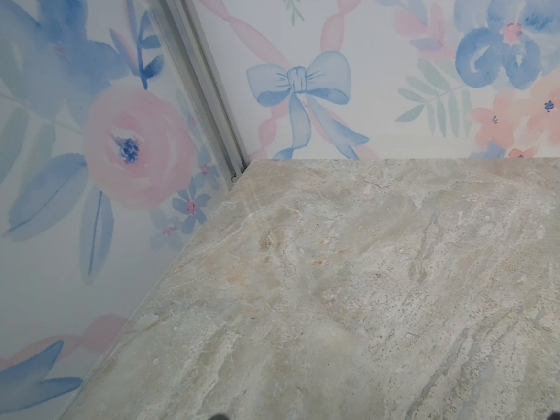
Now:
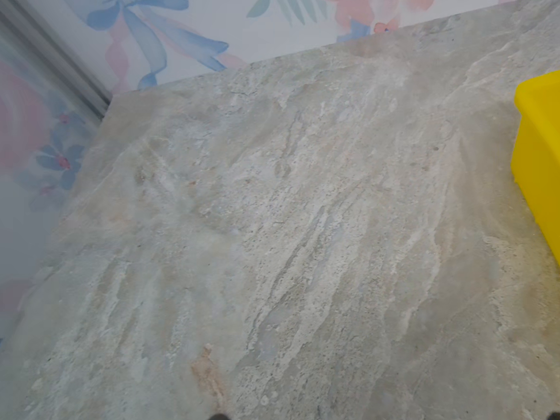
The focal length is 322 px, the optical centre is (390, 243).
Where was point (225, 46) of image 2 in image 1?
[365, 140]
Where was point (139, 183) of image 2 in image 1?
[263, 249]
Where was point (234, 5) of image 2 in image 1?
[389, 109]
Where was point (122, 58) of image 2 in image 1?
[274, 131]
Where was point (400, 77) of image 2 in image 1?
[545, 205]
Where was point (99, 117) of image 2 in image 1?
[232, 175]
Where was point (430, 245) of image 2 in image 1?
out of view
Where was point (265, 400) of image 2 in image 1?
out of view
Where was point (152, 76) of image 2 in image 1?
[290, 150]
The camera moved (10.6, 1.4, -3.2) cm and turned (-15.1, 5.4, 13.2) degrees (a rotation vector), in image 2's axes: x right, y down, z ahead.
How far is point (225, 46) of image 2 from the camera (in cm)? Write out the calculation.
In image 1: (365, 140)
Lens distortion: small, but non-square pixels can throw off triangulation
Estimated depth ≈ 43.6 cm
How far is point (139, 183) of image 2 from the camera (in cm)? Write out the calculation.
In image 1: (263, 249)
Lens distortion: small
Corrected for the turn = (263, 249) rotated by (15.1, -5.4, -13.2) degrees = (219, 197)
Shift in x = 219 - 139 = 80 px
Pixels from centre = 219 - 390 = -171 px
Depth = (focal length · move right - pixels from centre · move ahead) / shift = (322 · 10.6 - (-171) · (-3.2)) / 80 = (3413.2 - 547.2) / 80 = 2866 / 80 = 35.8 cm
